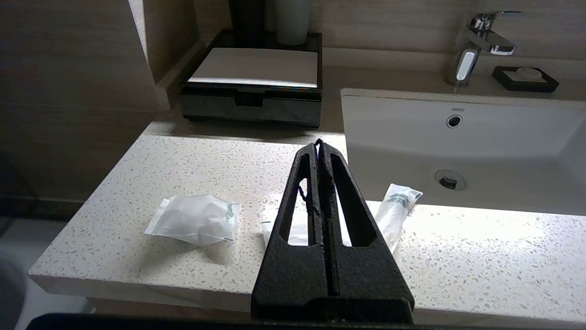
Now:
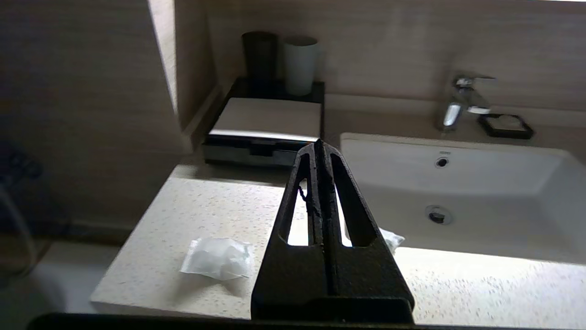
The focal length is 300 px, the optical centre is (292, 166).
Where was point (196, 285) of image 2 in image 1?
[168, 252]
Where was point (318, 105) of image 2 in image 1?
[315, 54]
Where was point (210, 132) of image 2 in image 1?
[188, 80]
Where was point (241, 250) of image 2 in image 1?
[224, 208]
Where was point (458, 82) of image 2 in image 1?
[475, 24]
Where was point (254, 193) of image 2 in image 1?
[241, 149]
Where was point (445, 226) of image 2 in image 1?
[457, 191]
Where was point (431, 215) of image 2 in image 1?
[442, 180]
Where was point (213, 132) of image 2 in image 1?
[191, 80]
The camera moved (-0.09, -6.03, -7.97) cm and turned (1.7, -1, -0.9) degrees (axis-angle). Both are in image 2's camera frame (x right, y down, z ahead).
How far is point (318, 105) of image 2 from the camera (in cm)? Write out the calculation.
Same point in image 1: (315, 54)
Lens distortion: small
Without the rotation = (315, 54) rotated by (-1.7, 1, 0.9) degrees = (322, 64)
Disparity in y = 64 − 105 = -41 px
Pixels from centre = 64 − 166 = -102 px
Depth = (focal length × move down − pixels from centre × move ahead) / disparity = (300 × (-6.03) − (-102) × (-7.97)) / (-41) = (-1809 − 812.94) / (-41) = -2621.94 / (-41) = 63.9 cm
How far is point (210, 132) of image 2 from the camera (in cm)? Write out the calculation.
Same point in image 1: (188, 80)
Lens distortion: small
Without the rotation = (188, 80) rotated by (-1.7, 1, 0.9) degrees = (196, 88)
Disparity in y = 88 − 132 = -44 px
Pixels from centre = 88 − 166 = -78 px
Depth = (focal length × move down − pixels from centre × move ahead) / disparity = (300 × (-6.03) − (-78) × (-7.97)) / (-44) = (-1809 − 621.66) / (-44) = -2430.66 / (-44) = 55.2 cm
